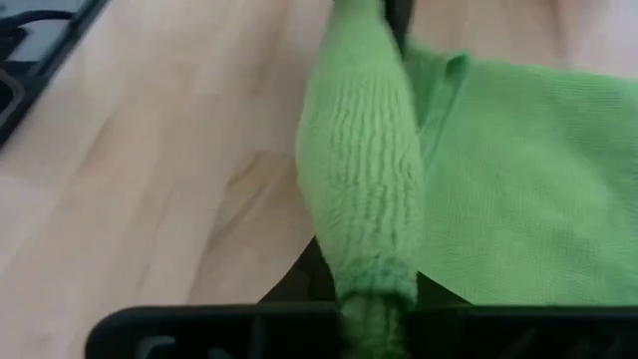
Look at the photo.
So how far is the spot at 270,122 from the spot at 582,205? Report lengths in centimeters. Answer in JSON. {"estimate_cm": 16.5}
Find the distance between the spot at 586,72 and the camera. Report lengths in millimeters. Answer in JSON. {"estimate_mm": 180}
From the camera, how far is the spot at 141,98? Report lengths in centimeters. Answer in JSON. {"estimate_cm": 20.8}
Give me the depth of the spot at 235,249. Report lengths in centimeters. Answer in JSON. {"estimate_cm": 15.9}
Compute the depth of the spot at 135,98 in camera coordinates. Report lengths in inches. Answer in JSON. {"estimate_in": 8.2}
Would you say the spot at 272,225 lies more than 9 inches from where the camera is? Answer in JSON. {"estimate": false}
